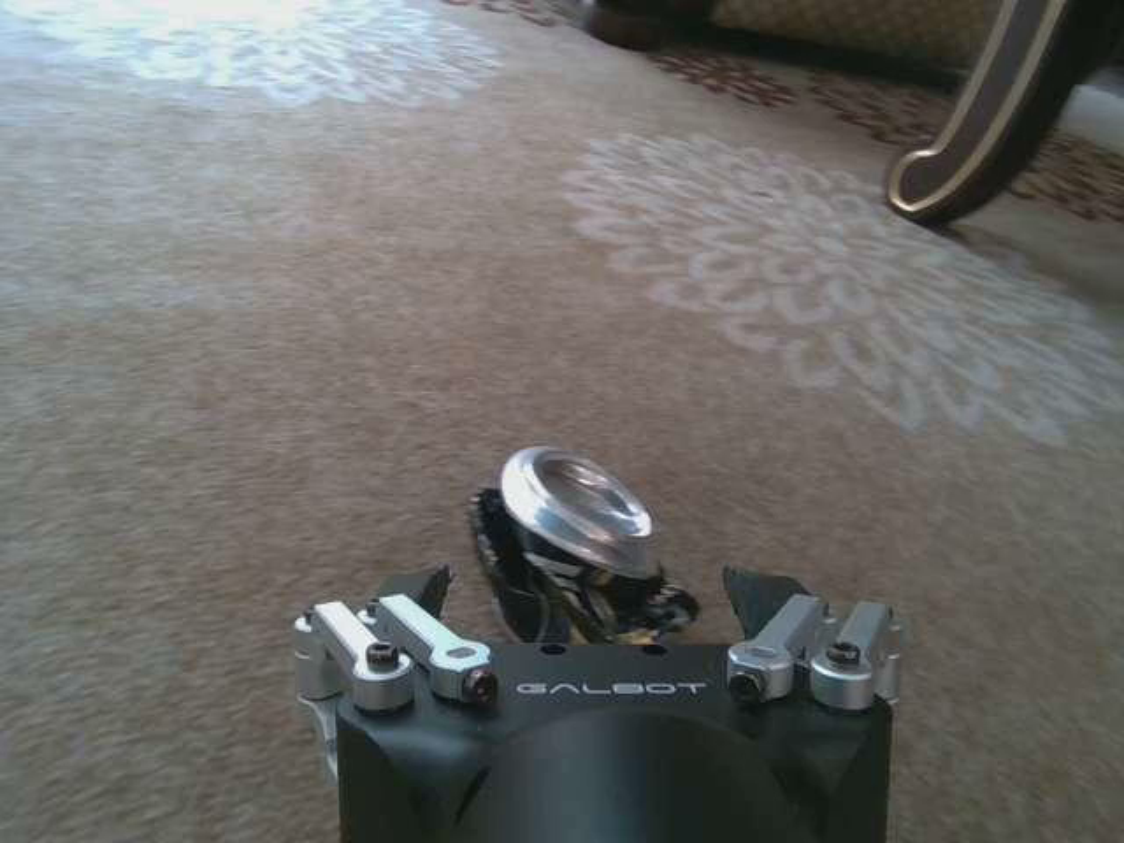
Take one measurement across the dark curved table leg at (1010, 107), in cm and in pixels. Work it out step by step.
Actual size ≈ 7.7 cm
Endpoints: (968, 79), (1046, 132)
Size in pixels = √((1046 - 968)² + (132 - 79)²) = 94 px
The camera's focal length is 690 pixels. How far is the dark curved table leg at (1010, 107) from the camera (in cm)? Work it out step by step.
Distance from the camera = focal length · actual size / size in pixels = 690 · 7.7 / 94 = 56.5 cm
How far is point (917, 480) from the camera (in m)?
0.342
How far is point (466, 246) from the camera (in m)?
0.419
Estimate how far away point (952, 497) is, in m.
0.337
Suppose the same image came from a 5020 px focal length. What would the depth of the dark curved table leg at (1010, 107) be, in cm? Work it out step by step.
Distance from the camera = focal length · actual size / size in pixels = 5020 · 7.7 / 94 = 411.2 cm
